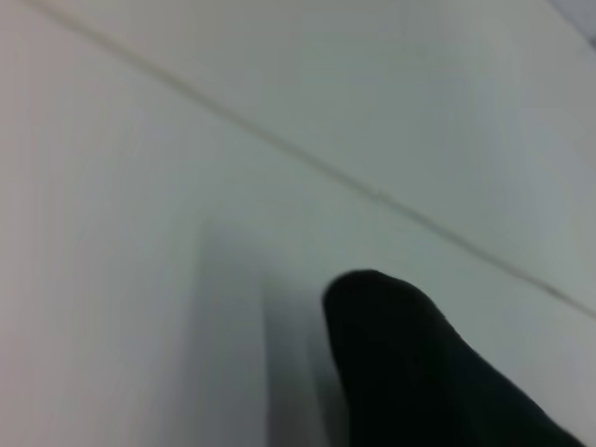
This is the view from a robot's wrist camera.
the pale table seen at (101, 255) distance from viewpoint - 21 centimetres
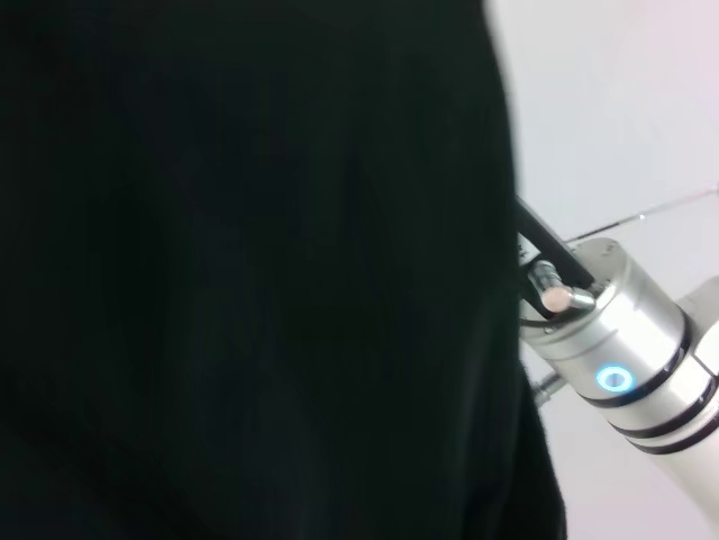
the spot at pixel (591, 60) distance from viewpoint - 62 centimetres
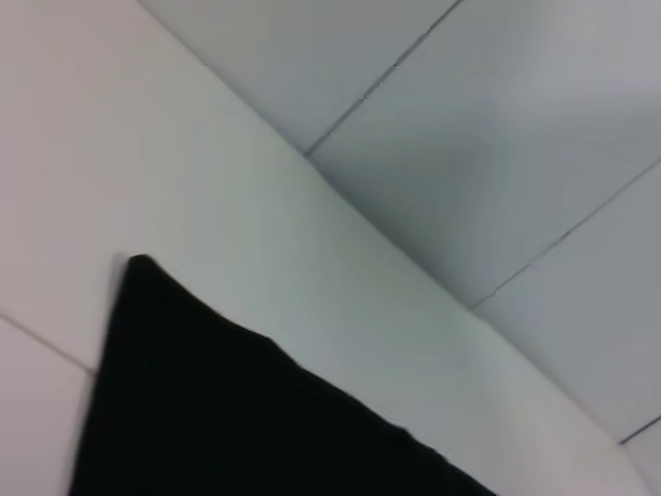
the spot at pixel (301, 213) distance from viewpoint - 67 centimetres
